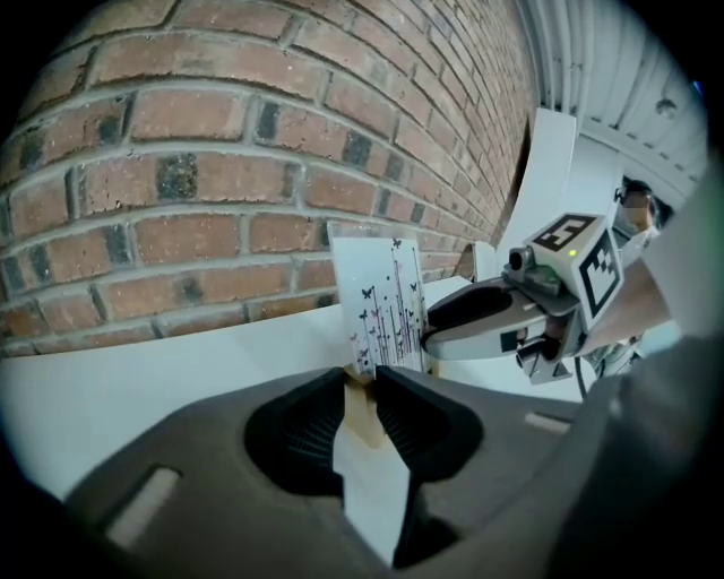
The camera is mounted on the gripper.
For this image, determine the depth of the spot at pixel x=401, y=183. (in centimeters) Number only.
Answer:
26.0
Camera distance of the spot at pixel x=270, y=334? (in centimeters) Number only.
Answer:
19.7
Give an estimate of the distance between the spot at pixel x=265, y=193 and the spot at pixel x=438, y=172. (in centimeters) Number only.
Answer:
33.5
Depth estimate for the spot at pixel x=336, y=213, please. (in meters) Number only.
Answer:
0.219
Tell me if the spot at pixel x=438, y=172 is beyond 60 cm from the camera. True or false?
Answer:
False.
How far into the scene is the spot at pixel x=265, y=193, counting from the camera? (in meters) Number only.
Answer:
0.153
